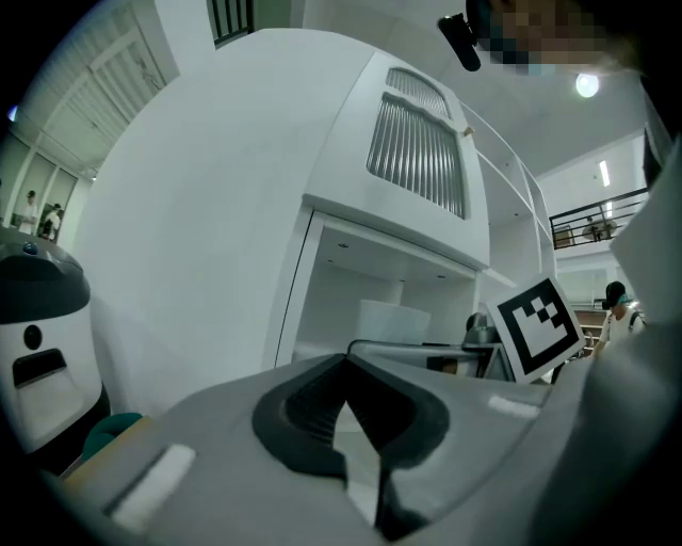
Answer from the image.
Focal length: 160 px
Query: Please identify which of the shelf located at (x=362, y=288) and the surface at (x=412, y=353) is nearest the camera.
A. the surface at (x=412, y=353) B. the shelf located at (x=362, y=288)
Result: A
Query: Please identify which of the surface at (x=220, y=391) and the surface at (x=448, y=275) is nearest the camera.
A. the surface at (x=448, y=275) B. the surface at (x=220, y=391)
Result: B
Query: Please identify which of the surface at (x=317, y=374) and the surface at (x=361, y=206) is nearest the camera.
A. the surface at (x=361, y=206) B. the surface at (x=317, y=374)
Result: B
